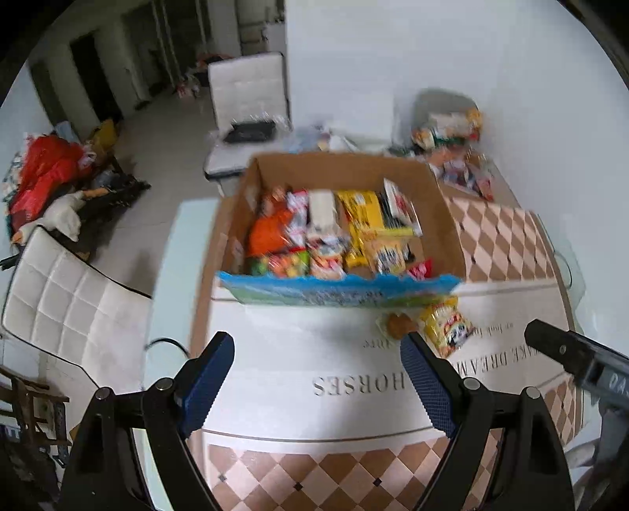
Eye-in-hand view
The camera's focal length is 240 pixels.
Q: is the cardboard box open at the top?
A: yes, it's open
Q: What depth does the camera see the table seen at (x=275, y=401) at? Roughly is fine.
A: 31 cm.
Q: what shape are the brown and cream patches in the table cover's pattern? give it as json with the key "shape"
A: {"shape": "diamond"}
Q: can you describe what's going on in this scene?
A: a robot's black gripper is reaching over a table with a checkered, printed cover. an open cardboard box full of packaged snacks sits on it, with a couple of items lying in front. around the table there are pale padded chairs, and a pile of clothes and bags is off to the left.
